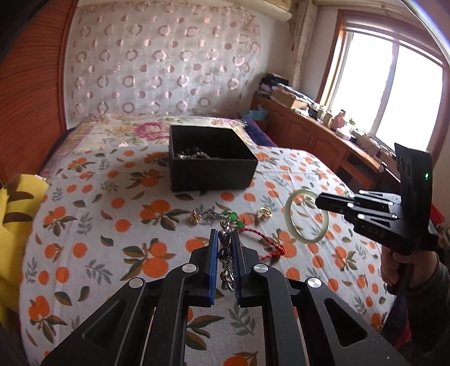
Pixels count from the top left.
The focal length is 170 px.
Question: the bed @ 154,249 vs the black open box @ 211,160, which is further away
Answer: The black open box.

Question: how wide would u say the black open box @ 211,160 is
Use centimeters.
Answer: 12.6 cm.

